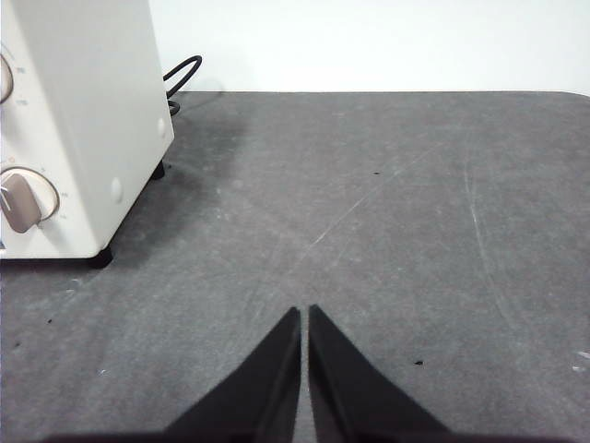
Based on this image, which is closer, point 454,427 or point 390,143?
point 454,427

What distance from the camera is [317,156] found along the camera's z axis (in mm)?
486

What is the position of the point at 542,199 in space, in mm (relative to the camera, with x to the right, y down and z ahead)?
(230, -20, 401)

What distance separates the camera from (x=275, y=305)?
0.942ft

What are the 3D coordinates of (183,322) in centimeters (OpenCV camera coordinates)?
(-7.8, 6.8, 27.5)

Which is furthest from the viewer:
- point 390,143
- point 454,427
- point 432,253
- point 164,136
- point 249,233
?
point 390,143

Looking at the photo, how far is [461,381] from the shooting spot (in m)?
0.237

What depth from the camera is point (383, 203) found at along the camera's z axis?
39.7cm

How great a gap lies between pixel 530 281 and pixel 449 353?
0.328 ft

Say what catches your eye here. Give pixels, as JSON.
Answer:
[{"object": "black power cable", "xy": [189, 77]}]

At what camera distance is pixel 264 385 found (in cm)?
7.9

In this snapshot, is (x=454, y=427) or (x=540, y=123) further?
(x=540, y=123)

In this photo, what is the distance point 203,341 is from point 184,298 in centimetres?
4.3

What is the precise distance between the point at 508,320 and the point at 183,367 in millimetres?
209

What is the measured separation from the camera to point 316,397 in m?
0.105

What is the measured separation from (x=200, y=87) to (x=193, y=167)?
0.280 meters

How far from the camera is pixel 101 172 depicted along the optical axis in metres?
0.285

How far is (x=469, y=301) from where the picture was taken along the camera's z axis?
0.950ft
